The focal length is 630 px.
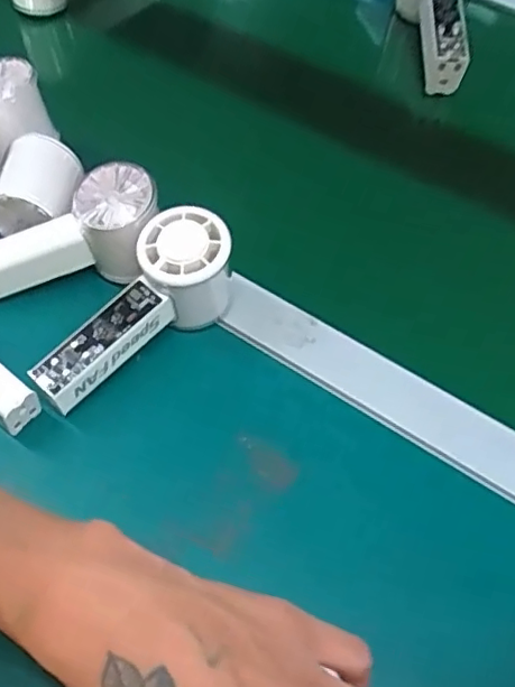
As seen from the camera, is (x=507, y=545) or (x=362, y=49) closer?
(x=507, y=545)

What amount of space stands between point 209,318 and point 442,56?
0.319 meters

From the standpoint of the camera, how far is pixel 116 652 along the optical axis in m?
0.188

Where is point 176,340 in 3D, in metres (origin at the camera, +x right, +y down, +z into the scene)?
(-0.055, 0.000, 0.424)

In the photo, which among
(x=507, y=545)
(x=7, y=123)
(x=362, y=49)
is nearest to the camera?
(x=507, y=545)

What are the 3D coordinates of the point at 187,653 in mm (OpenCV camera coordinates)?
(-23, 105, 196)

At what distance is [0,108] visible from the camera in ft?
1.559

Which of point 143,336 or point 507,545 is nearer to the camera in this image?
point 507,545

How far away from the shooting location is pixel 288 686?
8.25 inches

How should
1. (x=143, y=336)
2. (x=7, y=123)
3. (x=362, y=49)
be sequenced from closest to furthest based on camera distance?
1. (x=143, y=336)
2. (x=7, y=123)
3. (x=362, y=49)

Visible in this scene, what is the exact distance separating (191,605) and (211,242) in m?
0.240

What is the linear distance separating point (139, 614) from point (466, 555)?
0.232 meters

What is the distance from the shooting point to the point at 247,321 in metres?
0.442

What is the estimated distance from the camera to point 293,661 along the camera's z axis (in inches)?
8.64

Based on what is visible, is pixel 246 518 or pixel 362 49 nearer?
pixel 246 518

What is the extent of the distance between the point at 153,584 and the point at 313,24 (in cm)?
78.0

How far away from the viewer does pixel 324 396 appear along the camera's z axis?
1.351 ft

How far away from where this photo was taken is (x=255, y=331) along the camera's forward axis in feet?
1.443

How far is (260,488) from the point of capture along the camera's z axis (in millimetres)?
384

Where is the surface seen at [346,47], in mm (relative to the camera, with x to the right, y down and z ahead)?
(97, -341, 848)

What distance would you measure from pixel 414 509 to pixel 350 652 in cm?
14.2

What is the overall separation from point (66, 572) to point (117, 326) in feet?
0.673

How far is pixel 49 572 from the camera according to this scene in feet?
0.661
